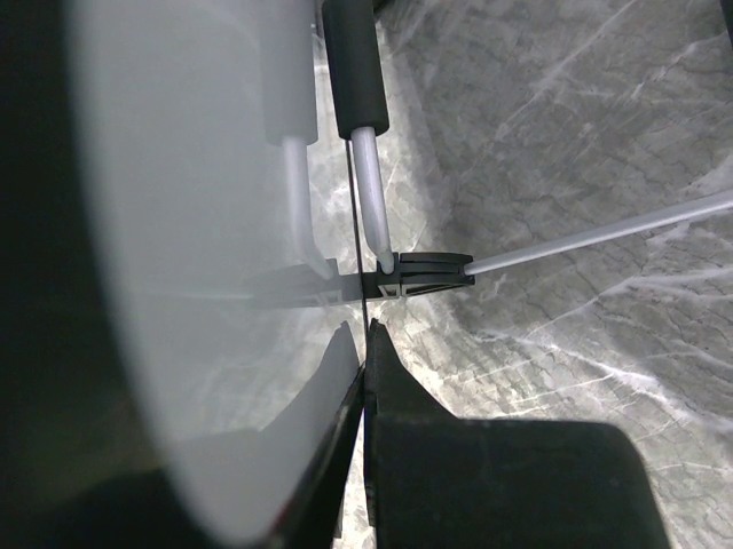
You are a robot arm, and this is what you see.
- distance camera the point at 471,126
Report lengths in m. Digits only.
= 0.20
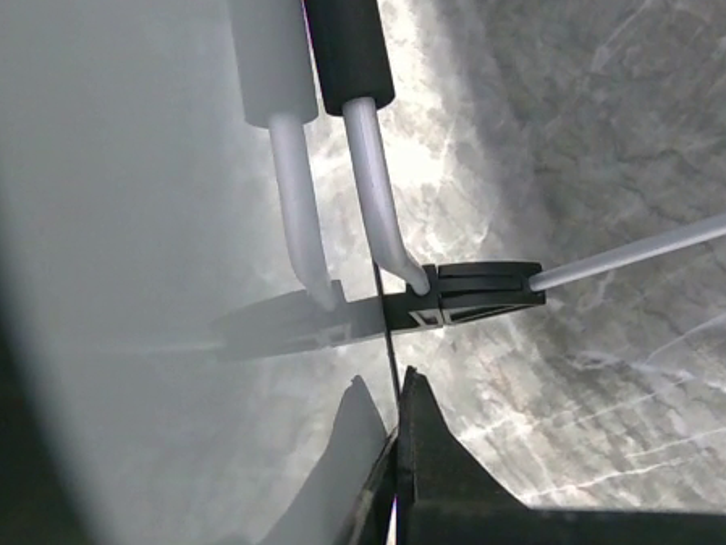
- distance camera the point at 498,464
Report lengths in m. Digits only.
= 0.24
